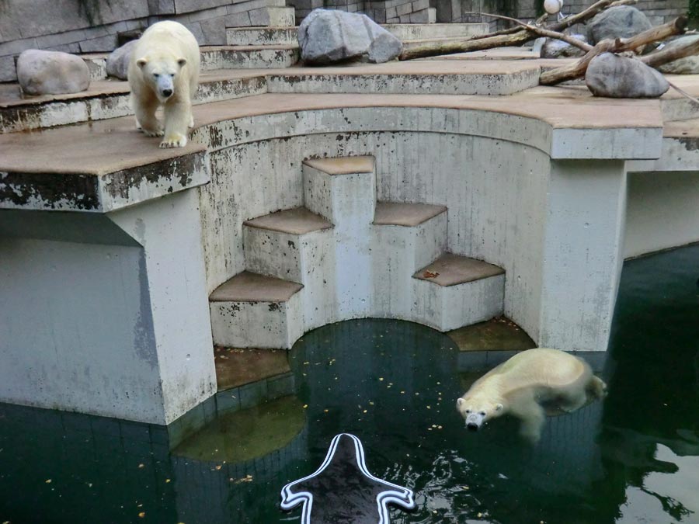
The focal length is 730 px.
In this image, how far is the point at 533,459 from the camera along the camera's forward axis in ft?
14.4

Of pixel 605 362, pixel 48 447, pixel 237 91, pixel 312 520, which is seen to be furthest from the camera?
pixel 237 91

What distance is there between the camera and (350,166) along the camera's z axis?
242 inches

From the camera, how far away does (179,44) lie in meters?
4.66

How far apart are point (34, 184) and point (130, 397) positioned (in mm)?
1534

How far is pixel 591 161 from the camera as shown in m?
5.08

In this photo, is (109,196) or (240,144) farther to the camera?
(240,144)

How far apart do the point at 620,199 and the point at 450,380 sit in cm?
178

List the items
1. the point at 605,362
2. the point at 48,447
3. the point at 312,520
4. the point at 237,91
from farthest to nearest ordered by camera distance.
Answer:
the point at 237,91, the point at 605,362, the point at 48,447, the point at 312,520

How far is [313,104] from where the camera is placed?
21.6ft

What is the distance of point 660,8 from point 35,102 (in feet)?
57.0

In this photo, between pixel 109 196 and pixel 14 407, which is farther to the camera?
pixel 14 407

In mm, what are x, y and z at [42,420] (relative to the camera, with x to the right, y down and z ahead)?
(-2062, 1063, 4910)

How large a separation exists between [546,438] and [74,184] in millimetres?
3194

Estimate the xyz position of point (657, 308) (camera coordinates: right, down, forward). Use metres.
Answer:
(2.68, 0.41, 6.38)

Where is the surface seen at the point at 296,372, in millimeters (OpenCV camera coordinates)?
(-395, 820, 5438)

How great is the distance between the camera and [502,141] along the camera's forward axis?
19.4 ft

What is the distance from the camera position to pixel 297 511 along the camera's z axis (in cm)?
388

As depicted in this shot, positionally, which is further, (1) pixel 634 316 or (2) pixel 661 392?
(1) pixel 634 316

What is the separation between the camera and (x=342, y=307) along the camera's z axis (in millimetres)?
6332

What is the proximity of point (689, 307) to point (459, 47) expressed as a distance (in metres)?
4.73

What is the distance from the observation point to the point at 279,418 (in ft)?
16.0

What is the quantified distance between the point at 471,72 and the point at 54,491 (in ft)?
17.3
